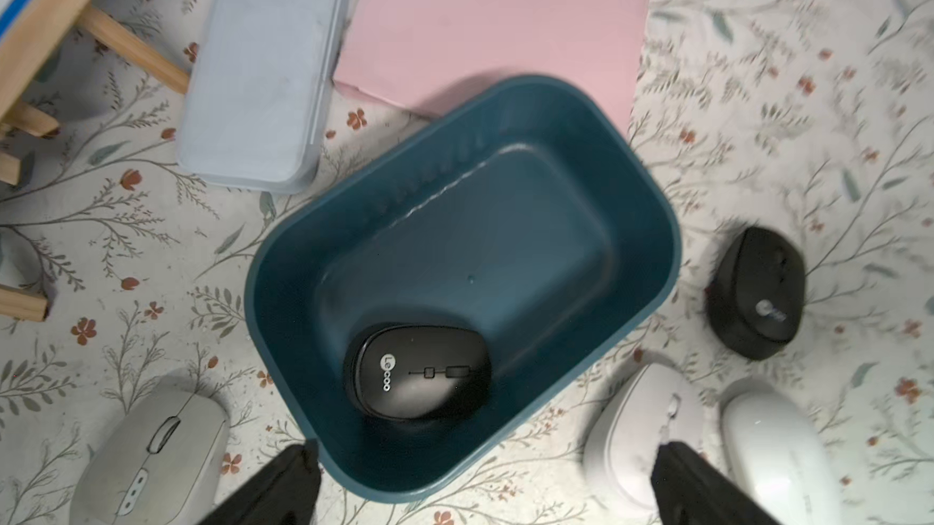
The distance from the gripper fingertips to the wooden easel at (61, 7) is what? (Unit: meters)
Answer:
0.311 meters.
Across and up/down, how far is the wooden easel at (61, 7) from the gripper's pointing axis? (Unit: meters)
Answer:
Aligning the claw with the wooden easel at (61, 7) in the tool frame takes 0.231 meters left and 0.115 meters up.
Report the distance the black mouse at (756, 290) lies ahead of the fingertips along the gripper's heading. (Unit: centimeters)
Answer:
Around 15.3 centimeters forward.
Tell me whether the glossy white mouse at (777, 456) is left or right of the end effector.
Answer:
Going by the photo, right.
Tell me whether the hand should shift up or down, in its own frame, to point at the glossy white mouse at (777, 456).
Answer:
In the end effector's frame, the vertical direction toward the glossy white mouse at (777, 456) is down.
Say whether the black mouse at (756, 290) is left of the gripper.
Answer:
No
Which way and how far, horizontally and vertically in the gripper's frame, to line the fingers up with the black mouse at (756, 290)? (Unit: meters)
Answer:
The in-plane displacement from the gripper axis to the black mouse at (756, 290) amounts to 0.194 meters right and 0.044 meters down.
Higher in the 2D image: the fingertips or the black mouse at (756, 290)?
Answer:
The black mouse at (756, 290) is higher in the 2D image.
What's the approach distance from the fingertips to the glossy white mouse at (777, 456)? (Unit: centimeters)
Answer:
The glossy white mouse at (777, 456) is 9.1 centimeters ahead.
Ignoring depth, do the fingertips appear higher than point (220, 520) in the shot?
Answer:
Yes.
